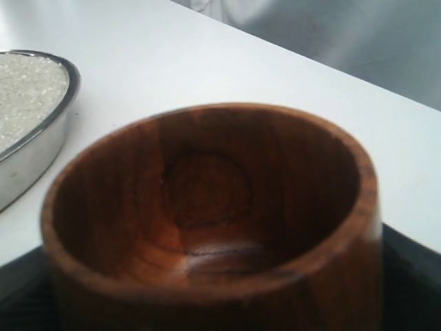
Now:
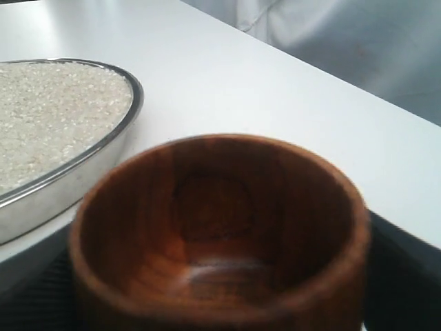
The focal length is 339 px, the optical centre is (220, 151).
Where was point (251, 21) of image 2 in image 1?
[205, 1]
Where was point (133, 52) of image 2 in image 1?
[77, 39]
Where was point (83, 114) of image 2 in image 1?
[16, 107]
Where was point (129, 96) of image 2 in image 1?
[65, 83]
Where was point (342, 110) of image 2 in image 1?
[289, 83]
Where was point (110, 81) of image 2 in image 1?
[44, 69]
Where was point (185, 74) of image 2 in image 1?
[132, 58]
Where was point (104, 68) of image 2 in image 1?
[37, 56]
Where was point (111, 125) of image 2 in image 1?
[43, 116]
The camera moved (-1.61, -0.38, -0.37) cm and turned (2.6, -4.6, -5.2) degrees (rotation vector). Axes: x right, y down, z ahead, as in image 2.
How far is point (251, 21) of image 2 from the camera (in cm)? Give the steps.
In image 1: (205, 1)
Lens distortion: small
Without the rotation = (205, 1) rotated by (-2.6, 4.6, 5.2) degrees = (245, 19)
Disparity in x = 245 - 251 = -6 px, too small to triangulate
Estimated depth ≈ 82.1 cm
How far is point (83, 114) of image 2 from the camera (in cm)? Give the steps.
In image 1: (16, 107)
Lens distortion: small
Without the rotation = (16, 107) rotated by (-2.6, 4.6, 5.2) degrees = (56, 108)
Disparity in x = 56 - 83 = -27 px
Pixels from centre = 56 - 220 = -164 px
Depth = (focal length * move right - pixels from centre * move ahead) / disparity = (339 * (-1.61) - (-164) * (-0.37)) / (-27) = (-545.79 - 60.68) / (-27) = -606.47 / (-27) = 22.5 cm
